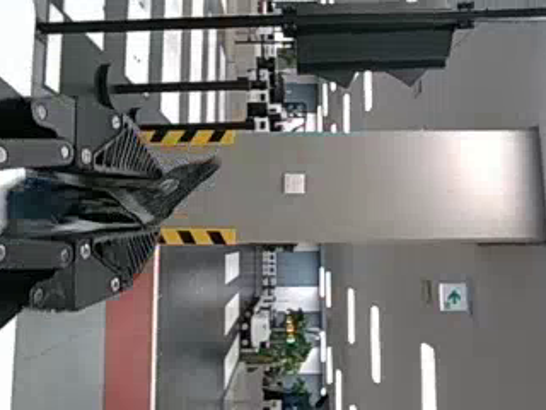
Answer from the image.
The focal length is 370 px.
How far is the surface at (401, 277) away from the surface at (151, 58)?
Around 3.86 m.
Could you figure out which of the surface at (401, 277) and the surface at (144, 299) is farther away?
The surface at (401, 277).
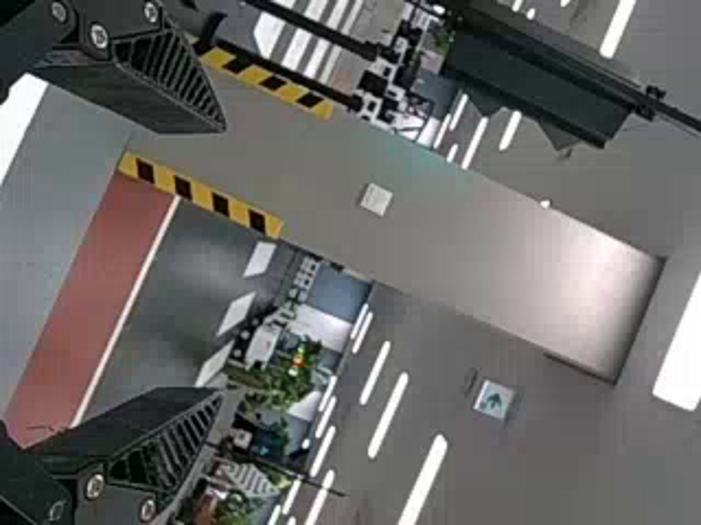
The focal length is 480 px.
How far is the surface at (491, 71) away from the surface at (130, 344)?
Around 2.93 m.
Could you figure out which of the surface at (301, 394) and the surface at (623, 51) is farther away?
The surface at (301, 394).
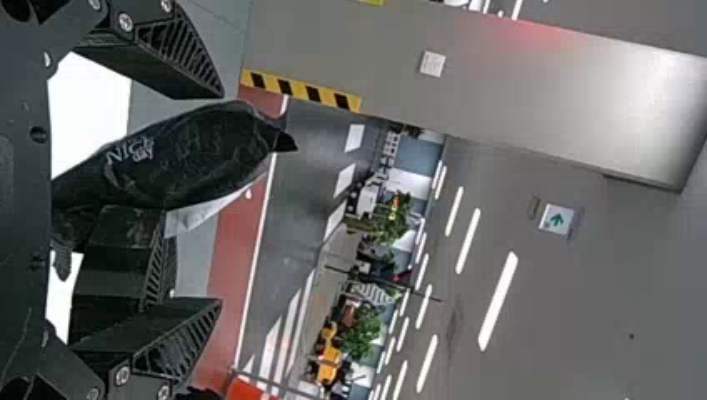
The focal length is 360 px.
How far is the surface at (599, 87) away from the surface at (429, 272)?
Around 6.02 m.
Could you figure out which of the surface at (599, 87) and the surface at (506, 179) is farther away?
The surface at (506, 179).
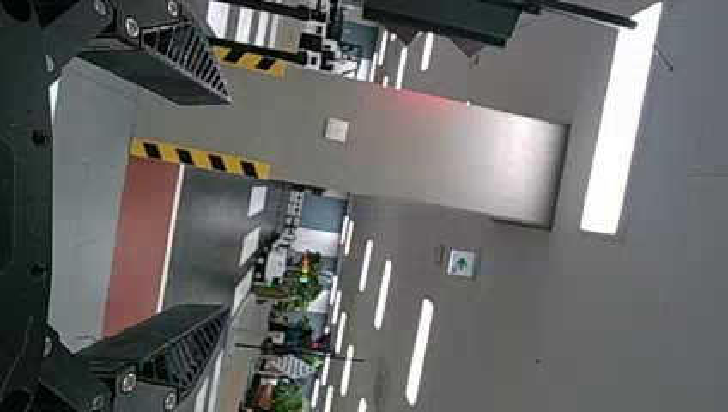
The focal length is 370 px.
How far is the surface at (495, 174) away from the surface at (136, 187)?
Around 2.56 m.
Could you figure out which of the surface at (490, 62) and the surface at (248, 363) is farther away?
The surface at (248, 363).
